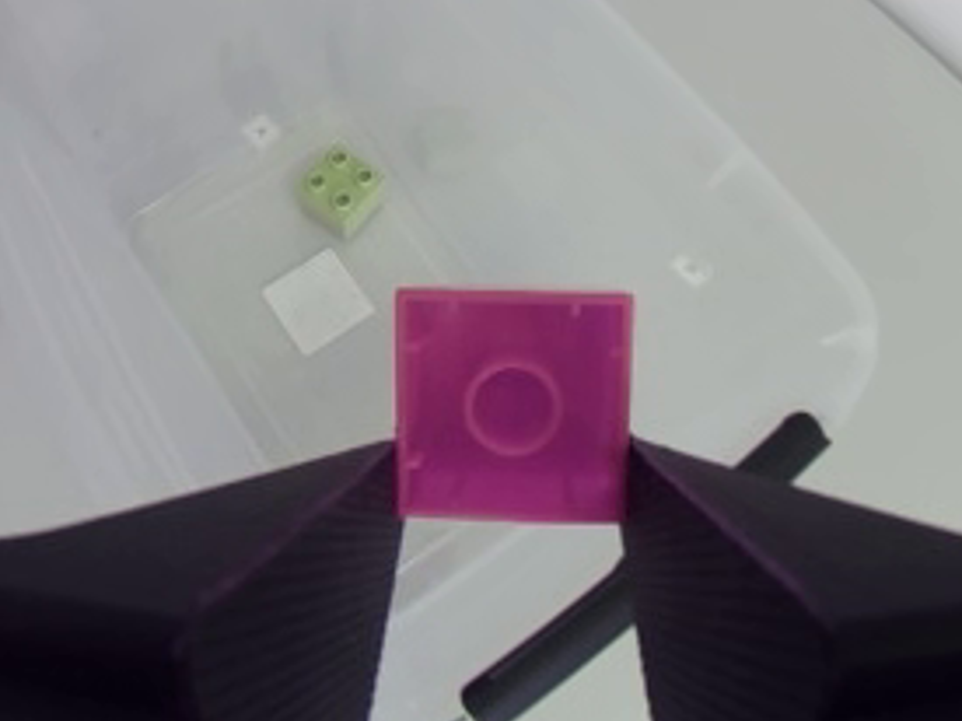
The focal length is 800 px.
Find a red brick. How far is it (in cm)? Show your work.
Position in the image: (508, 400)
Opposite edges: (397, 405), (627, 405)
Apparent size = 627 - 397 = 230 px
Physical size ≈ 3.0 cm
Depth = focal length * physical size / apparent size = 800 * 3.0 / 230 = 10.4 cm
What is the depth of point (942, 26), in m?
0.48
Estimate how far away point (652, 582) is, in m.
0.09
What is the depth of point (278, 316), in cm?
35.9
